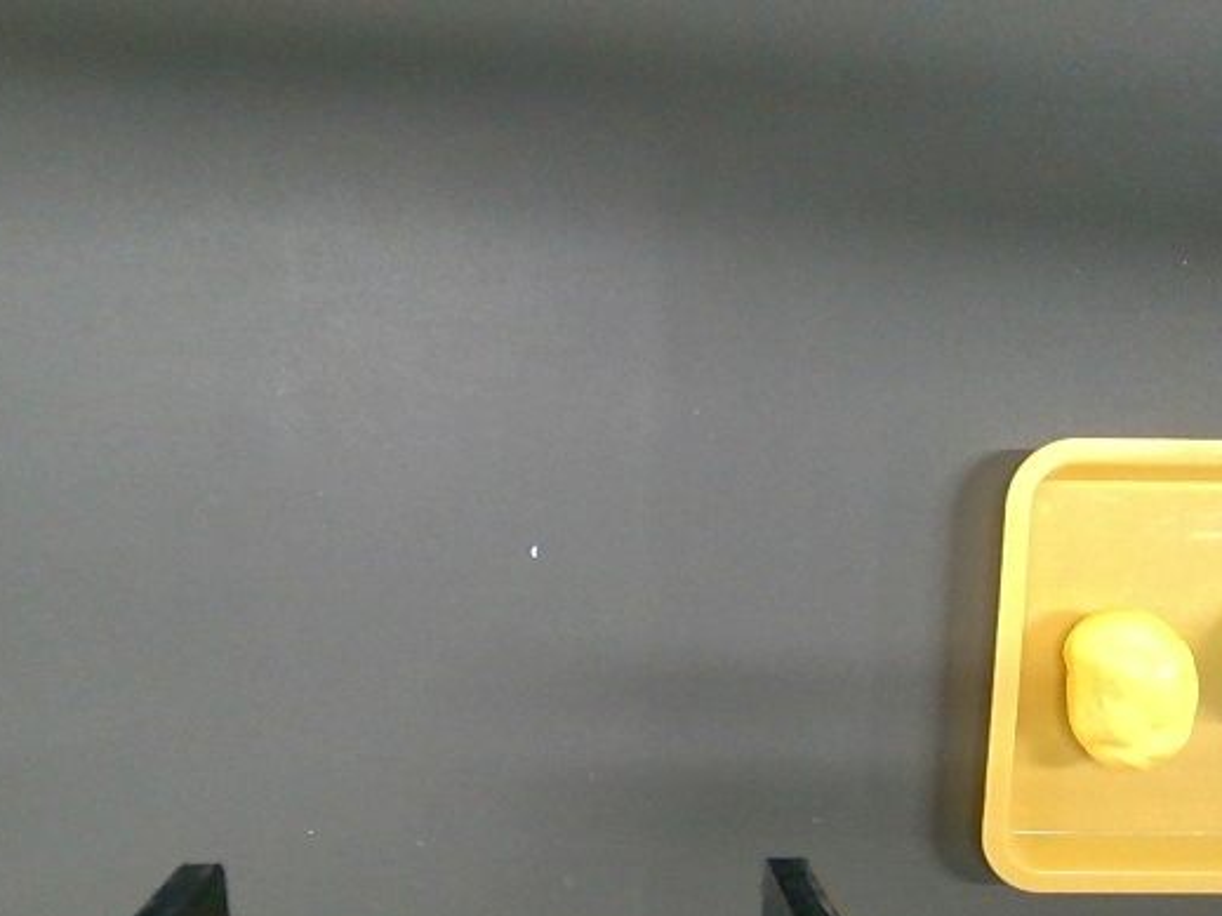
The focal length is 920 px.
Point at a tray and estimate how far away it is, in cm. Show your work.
Pixel: (1173, 528)
Endpoints: (1141, 441), (1141, 891)
Span in the image = 891 - 441 = 450 px
Real span ≈ 26.7 cm
Depth = focal length · real span / span in the image = 920 · 26.7 / 450 = 54.6 cm
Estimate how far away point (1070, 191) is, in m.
0.515
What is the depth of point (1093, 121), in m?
0.511
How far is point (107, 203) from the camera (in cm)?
51.7
